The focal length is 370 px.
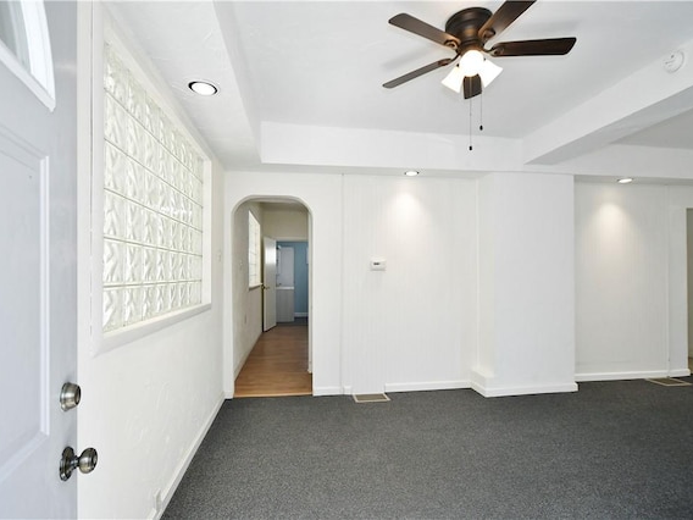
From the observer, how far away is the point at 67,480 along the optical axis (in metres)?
0.93

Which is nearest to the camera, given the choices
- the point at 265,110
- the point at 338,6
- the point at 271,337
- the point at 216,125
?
the point at 338,6

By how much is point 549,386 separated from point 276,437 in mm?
2837

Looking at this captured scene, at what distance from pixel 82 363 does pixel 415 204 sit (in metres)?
3.36

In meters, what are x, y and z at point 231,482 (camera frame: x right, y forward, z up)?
(-0.69, 2.24, -1.34)

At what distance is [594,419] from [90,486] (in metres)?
3.59

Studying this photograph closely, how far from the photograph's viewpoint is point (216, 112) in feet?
7.87

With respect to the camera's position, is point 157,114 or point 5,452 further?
point 157,114

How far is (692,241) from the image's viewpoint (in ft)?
17.3

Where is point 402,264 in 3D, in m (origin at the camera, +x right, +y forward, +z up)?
(0.59, 3.99, -0.05)

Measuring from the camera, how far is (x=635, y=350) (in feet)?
14.5

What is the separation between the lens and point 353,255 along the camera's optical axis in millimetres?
3892

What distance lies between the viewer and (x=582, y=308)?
4327mm

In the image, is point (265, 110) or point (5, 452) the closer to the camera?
point (5, 452)

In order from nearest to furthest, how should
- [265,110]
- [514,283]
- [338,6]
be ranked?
1. [338,6]
2. [265,110]
3. [514,283]

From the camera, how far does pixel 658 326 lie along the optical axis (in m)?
4.45

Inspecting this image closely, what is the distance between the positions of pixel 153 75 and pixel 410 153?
2369 mm

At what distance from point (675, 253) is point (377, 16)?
15.5 ft

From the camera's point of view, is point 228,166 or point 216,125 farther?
point 228,166

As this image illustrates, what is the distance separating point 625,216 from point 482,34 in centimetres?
374

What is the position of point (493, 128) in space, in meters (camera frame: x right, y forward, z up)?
(1.38, 3.50, 1.23)

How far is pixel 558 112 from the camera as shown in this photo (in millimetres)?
3155

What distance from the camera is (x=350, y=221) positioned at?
389cm
